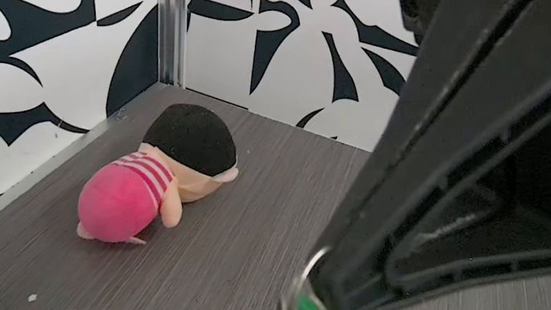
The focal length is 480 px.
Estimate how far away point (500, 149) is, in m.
0.10
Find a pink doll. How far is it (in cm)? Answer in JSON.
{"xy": [181, 164], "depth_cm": 52.3}
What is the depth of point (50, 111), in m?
0.61
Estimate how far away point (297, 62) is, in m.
0.77
